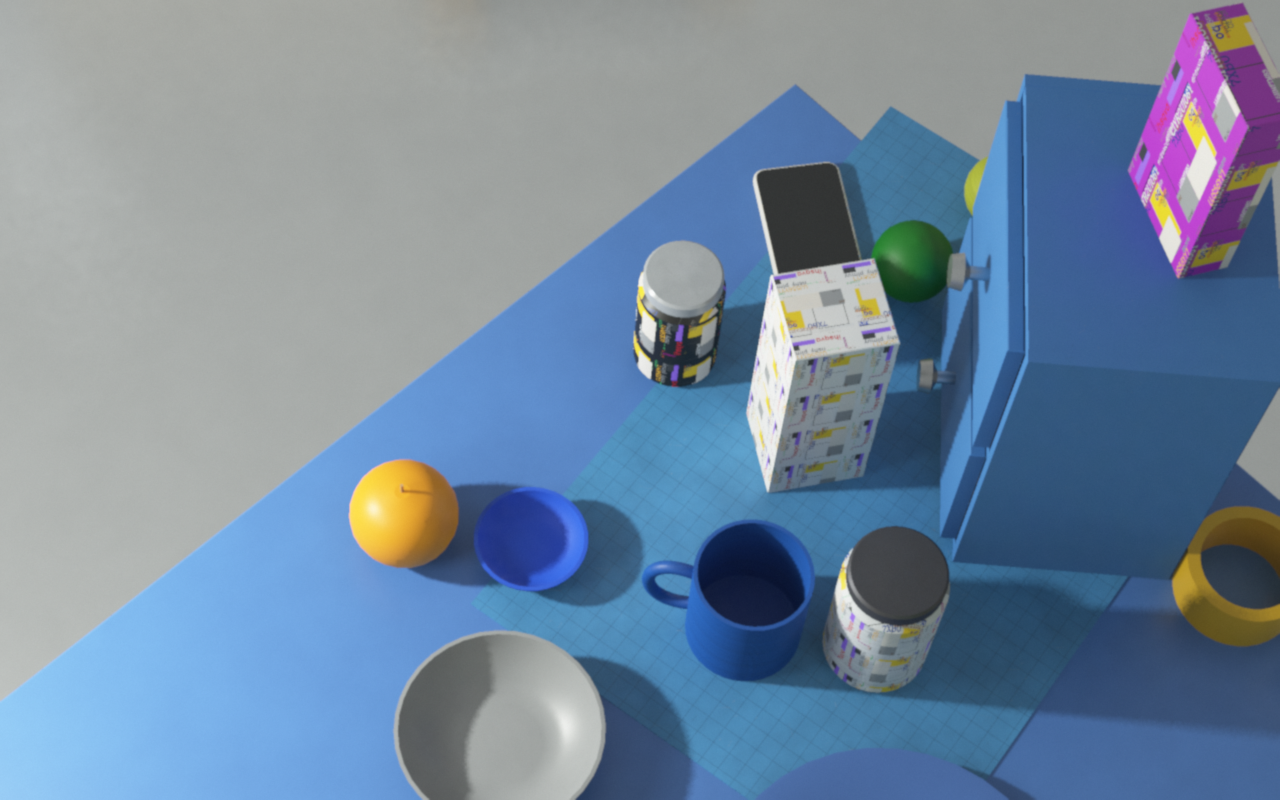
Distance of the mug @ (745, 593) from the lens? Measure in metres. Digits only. 1.85
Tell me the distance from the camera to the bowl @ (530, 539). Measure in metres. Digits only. 1.87
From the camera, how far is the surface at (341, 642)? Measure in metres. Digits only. 1.82
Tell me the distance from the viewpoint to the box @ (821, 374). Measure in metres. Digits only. 1.74
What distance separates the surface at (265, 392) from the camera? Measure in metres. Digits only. 2.67
